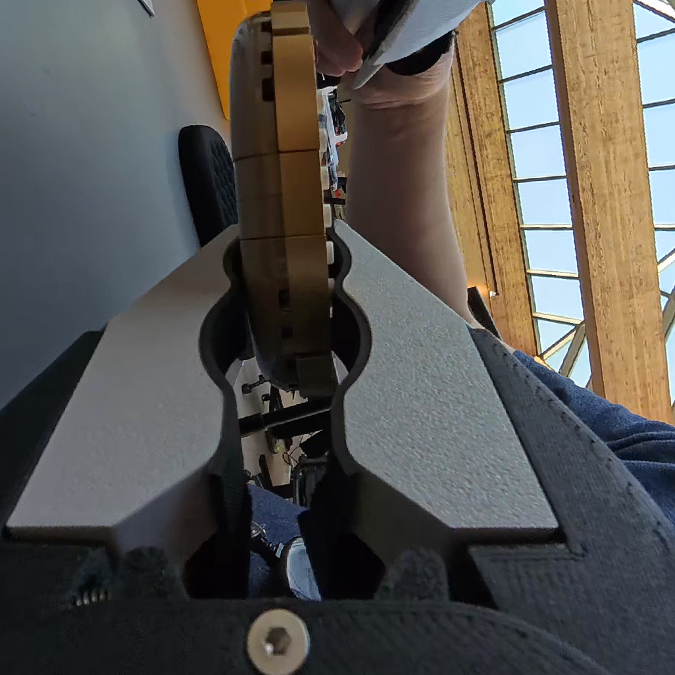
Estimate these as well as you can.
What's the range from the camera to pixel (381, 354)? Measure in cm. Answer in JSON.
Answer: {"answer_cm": 9.1}
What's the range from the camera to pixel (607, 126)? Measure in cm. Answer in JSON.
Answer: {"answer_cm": 433.5}
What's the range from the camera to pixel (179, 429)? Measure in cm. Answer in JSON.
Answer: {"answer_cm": 7.7}
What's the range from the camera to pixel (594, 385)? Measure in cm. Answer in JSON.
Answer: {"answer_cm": 506.5}
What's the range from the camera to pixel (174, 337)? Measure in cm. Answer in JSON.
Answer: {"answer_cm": 9.2}
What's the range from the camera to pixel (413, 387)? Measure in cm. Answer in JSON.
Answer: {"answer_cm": 8.6}
